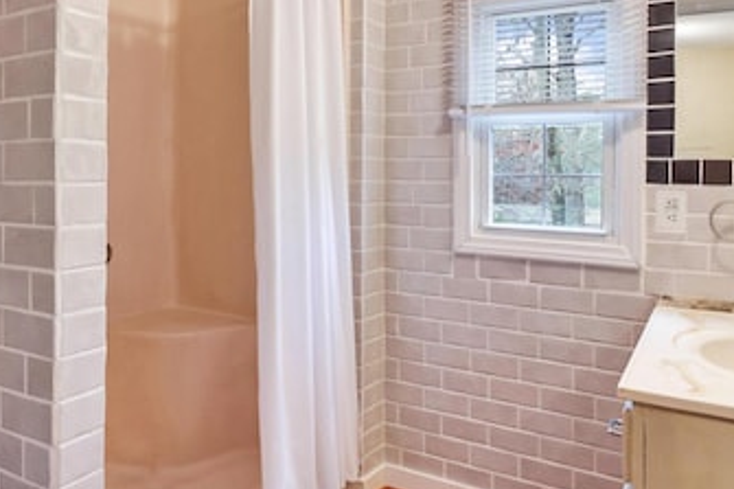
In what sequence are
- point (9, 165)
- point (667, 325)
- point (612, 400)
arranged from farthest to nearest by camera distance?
point (612, 400) > point (667, 325) > point (9, 165)

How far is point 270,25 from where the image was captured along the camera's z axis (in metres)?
1.97

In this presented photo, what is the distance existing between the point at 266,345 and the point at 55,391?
0.89 m

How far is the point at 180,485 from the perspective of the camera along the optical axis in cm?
237

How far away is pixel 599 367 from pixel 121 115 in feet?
6.99

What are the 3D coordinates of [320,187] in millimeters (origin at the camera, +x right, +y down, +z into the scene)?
(-172, -205, 2193)

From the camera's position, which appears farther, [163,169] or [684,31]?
[163,169]

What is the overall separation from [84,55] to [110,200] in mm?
1523

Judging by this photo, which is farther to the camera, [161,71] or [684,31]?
[161,71]

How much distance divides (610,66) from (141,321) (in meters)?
2.09

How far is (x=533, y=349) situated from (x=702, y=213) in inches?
28.4

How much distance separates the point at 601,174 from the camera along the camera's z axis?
2421 mm

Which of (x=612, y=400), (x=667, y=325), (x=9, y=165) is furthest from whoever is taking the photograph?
(x=612, y=400)

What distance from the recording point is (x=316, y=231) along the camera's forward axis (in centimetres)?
220

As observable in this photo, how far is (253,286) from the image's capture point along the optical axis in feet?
8.98

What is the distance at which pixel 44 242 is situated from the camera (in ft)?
3.94

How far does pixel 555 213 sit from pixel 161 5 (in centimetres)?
193

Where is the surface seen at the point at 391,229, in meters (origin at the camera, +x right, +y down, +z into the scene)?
(0.08, -0.07, 2.69)

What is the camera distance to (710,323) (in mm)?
2060

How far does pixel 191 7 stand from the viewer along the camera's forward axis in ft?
8.97

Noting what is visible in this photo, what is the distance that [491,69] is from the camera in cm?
250

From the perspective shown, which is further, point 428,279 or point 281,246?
point 428,279

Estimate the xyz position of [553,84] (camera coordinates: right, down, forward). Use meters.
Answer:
(0.66, -0.60, 2.43)
